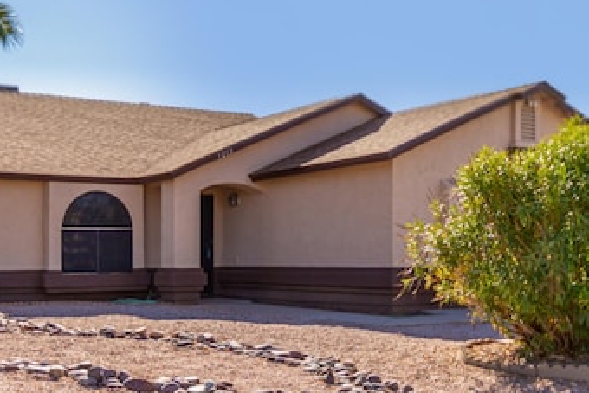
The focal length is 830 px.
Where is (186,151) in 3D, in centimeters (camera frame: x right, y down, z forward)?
(-271, -112, 2067)

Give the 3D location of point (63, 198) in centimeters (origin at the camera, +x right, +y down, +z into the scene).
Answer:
(-518, 3, 1824)

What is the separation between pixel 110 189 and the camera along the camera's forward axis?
1896cm

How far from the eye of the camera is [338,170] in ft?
57.9

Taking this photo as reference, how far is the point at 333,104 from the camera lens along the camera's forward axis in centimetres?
2056

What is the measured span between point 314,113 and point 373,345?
10.1 m

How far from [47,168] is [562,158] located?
12487 millimetres

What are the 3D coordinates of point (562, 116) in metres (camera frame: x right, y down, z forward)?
(5.90, -1.73, 19.03)

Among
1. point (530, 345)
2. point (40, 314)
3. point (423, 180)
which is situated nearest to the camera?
point (530, 345)

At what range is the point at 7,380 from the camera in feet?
25.2

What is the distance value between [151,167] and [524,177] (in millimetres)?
12478

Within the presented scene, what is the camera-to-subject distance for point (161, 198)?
18648 mm

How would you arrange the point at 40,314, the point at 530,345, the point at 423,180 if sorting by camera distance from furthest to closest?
the point at 423,180 → the point at 40,314 → the point at 530,345

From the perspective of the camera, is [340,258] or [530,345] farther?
[340,258]

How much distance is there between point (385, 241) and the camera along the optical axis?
1642cm

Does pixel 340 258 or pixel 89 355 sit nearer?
pixel 89 355

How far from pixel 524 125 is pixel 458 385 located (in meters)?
11.1

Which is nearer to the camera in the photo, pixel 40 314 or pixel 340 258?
pixel 40 314

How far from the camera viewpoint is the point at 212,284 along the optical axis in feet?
68.2

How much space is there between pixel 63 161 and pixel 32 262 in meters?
2.45

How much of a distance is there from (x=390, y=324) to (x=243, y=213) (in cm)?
688

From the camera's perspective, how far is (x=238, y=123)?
24387 mm

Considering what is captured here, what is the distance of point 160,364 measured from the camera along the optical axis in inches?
353
